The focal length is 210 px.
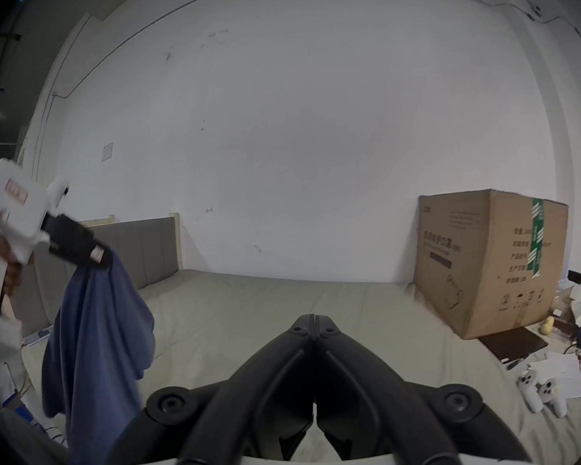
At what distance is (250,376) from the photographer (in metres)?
0.06

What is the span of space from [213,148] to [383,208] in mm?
1109

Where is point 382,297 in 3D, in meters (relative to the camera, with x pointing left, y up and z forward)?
(-0.426, -0.309, 0.882)

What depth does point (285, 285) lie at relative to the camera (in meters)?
1.09

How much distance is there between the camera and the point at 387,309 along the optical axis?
2.507 ft

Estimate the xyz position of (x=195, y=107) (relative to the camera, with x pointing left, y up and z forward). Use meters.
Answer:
(0.705, 0.888, 1.226)

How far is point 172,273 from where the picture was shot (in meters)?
1.25

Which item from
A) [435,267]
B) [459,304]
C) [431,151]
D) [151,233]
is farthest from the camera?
[151,233]

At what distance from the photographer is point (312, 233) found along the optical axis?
1151 mm

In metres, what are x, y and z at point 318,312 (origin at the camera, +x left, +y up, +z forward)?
(-0.106, -0.319, 0.787)

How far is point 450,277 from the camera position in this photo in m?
0.63

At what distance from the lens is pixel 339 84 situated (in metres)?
1.00

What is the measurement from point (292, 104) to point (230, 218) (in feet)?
2.57

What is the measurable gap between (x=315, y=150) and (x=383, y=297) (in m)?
0.85

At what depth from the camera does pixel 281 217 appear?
118.0cm

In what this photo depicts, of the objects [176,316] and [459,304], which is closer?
[459,304]

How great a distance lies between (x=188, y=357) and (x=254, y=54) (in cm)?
169.2

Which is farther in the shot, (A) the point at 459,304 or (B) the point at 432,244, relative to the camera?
(B) the point at 432,244

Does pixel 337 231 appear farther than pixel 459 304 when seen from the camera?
Yes

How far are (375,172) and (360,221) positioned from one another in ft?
0.94

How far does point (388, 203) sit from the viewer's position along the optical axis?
1.04 m

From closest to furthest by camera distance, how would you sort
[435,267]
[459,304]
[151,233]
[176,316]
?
[459,304] → [176,316] → [435,267] → [151,233]

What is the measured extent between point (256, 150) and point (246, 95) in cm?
40.6
